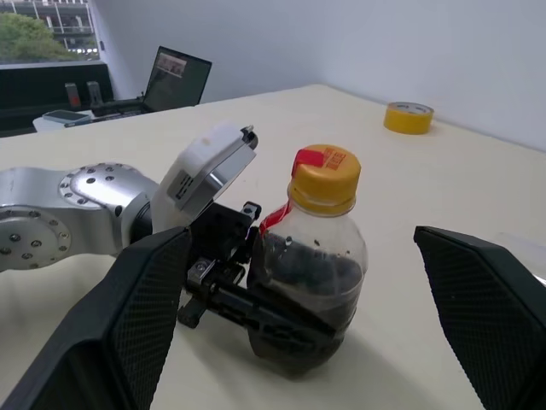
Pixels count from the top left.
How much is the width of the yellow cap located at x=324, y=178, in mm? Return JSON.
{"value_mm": 32}

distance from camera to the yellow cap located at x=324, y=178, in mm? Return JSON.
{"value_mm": 154}

